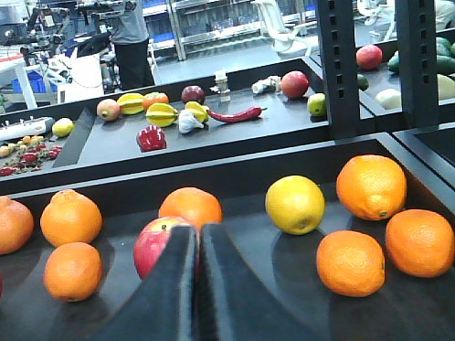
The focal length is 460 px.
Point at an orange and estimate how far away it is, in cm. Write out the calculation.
Location: (420, 241)
Edge pixels: (420, 209), (420, 276)
Span in the image = 276 - 209 = 67 px
Physical span ≈ 7.4 cm
Depth = focal length * physical span / span in the image = 460 * 7.4 / 67 = 50.8 cm
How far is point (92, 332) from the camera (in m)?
0.591
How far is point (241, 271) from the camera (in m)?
0.093
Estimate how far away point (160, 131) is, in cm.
116.6
